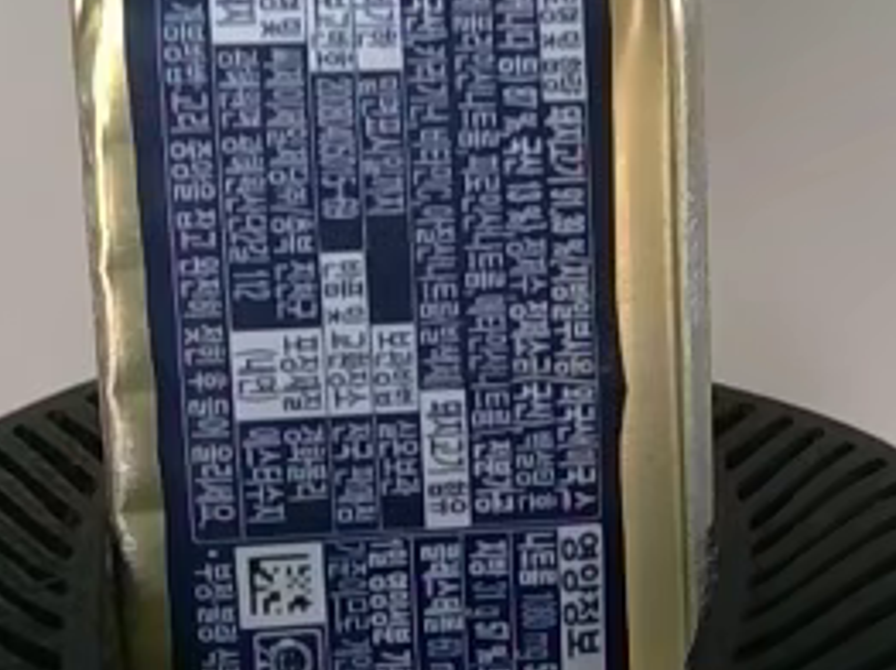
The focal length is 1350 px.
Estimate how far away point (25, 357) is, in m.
0.25
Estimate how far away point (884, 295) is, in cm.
31.2
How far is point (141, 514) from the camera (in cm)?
9.9
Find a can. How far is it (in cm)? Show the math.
Pixel: (394, 155)
Edges: (104, 410), (705, 368)
Size in pixels = sqrt((705 - 104)^2 + (410 - 368)^2) = 602 px
True size: about 4.5 cm
Depth = focal length * true size / size in pixels = 1350 * 4.5 / 602 = 10.1 cm
